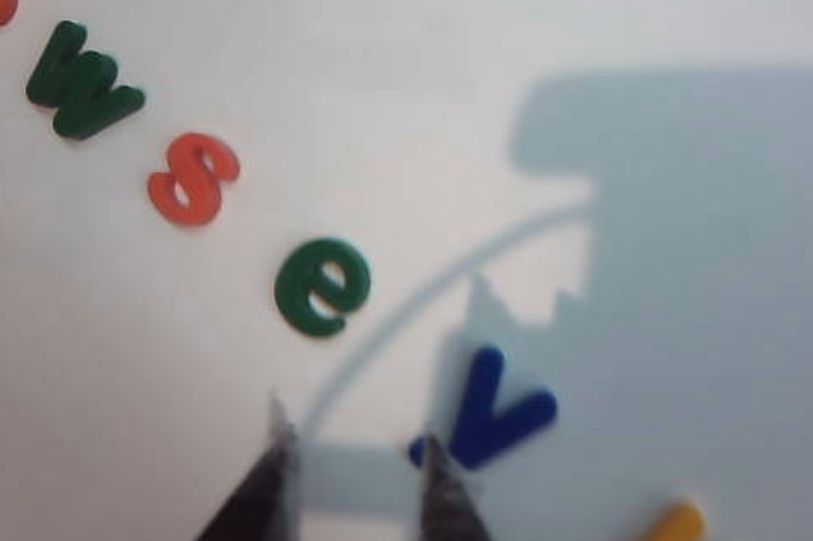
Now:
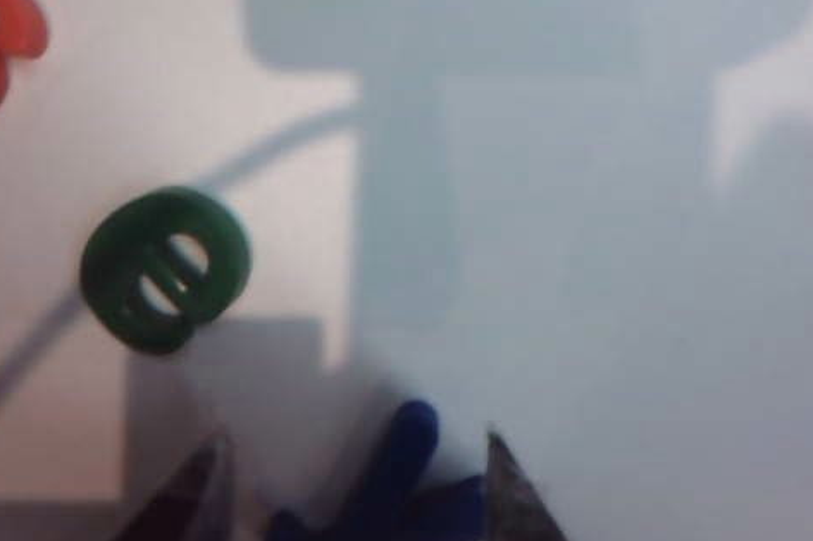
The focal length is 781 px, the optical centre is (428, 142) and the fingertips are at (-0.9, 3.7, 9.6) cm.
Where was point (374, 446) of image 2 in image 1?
[467, 381]
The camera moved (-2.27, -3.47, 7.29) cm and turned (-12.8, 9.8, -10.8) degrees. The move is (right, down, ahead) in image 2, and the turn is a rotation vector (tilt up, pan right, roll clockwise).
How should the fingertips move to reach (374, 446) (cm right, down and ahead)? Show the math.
Match in image 1: (467, 381)
Lens distortion: small
Corrected for the turn = (467, 381) rotated by (12.8, -9.8, 10.8) degrees = (306, 192)
Disparity in y = 192 - 446 = -254 px
Pixels from centre = 192 - 142 = 50 px
Depth = (focal length * move down - pixels from centre * move ahead) / disparity = (781 * (-3.47) - 50 * 7.29) / (-254) = (-2710.07 - 364.5) / (-254) = -3074.57 / (-254) = 12.1 cm
Right of the camera = (x - centre x) * depth / focal length = (374 - 428) * 12.1 / 781 = -0.8 cm
Down from the camera = (y - centre y) * depth / focal length = (446 - 142) * 12.1 / 781 = 4.7 cm
From the fingertips = (right, down, depth) - fingertips = (-0.8, 4.7, 12.1) - (-0.9, 3.7, 9.6) = (0.1, 1.0, 2.5) cm
Would the fingertips close on that exact spot? no
